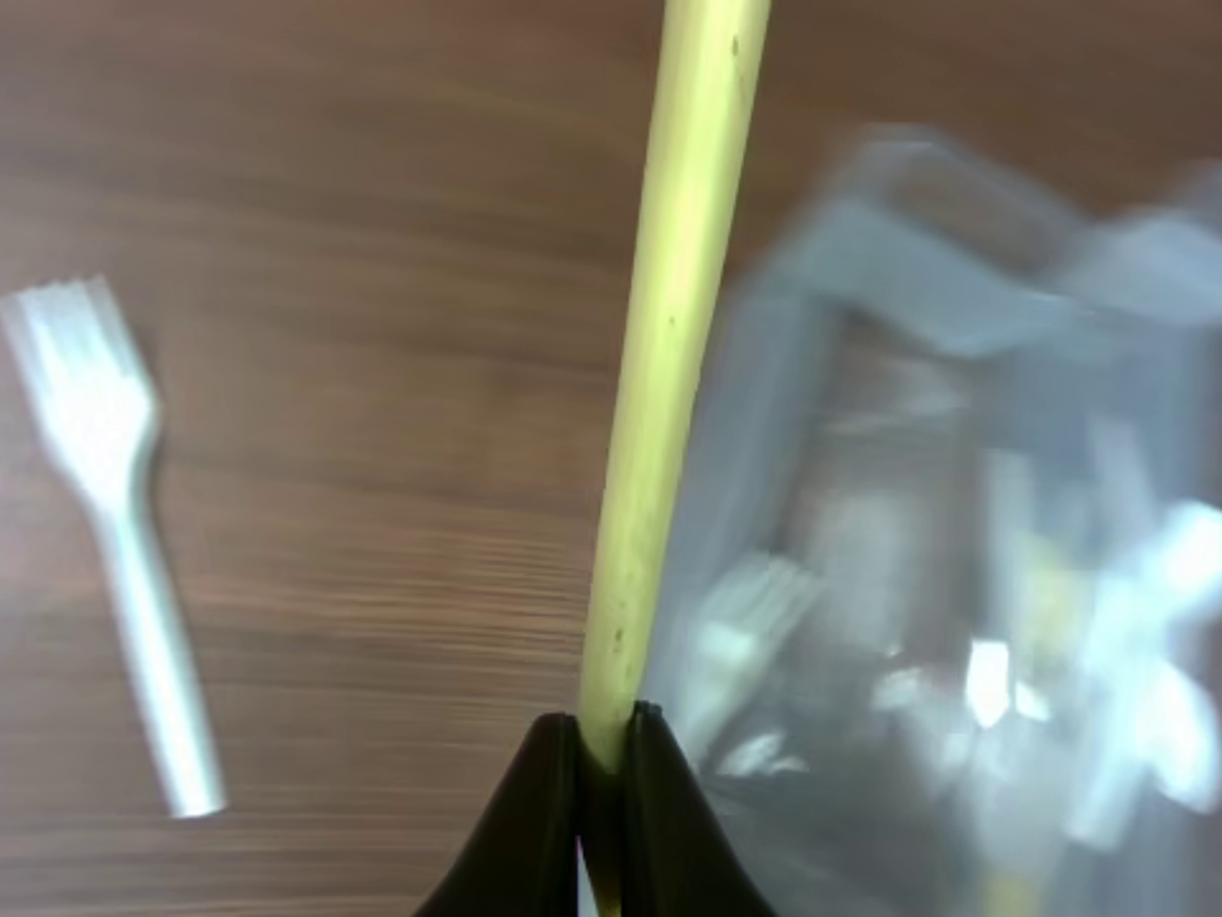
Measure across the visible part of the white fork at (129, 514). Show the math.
Real span ≈ 17.4 cm
Edge pixels: (55, 286), (223, 802)
Span in the image = √((223 - 55)² + (802 - 286)²) = 543 px
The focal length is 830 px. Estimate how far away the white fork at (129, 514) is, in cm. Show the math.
Distance = focal length · real span / span in the image = 830 · 17.4 / 543 = 26.6 cm
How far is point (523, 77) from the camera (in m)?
0.324
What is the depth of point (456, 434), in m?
0.297
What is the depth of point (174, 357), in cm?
27.3
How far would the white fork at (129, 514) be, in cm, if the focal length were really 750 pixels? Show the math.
Distance = focal length · real span / span in the image = 750 · 17.4 / 543 = 24.0 cm
